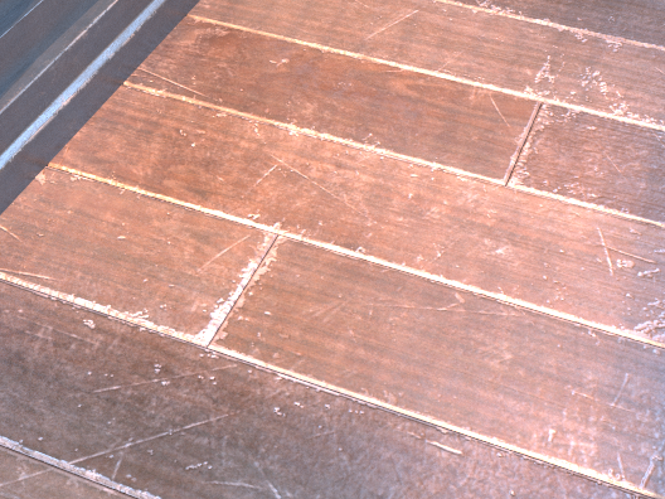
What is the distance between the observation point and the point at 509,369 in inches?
82.6

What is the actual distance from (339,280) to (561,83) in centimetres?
84

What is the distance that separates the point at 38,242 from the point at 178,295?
1.11 ft

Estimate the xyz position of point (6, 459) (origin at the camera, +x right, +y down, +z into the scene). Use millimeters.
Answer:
(-555, 353, 1982)

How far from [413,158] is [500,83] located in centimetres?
36

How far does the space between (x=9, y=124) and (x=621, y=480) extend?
1399mm

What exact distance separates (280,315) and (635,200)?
0.82 metres

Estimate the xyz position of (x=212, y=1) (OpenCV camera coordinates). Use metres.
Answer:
(-0.33, -0.67, 2.96)

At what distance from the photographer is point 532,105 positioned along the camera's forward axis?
8.66ft

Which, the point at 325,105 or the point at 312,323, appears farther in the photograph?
the point at 325,105

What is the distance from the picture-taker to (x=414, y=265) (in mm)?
2283

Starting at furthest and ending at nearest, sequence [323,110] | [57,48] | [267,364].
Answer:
[323,110] > [57,48] > [267,364]

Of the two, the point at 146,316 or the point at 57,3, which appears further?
the point at 57,3

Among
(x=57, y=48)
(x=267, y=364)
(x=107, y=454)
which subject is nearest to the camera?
(x=107, y=454)

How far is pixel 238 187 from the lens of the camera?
2.45m

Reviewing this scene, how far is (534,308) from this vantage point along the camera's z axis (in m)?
2.20

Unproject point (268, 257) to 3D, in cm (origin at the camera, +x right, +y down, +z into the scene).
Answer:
(-13, 2, 230)

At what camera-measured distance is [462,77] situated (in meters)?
2.72

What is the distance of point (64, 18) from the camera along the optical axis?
249 centimetres

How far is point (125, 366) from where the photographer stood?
6.94 feet

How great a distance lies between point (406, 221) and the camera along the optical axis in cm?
237

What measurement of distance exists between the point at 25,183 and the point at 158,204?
0.30 m

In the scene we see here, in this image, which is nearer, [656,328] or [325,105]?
[656,328]
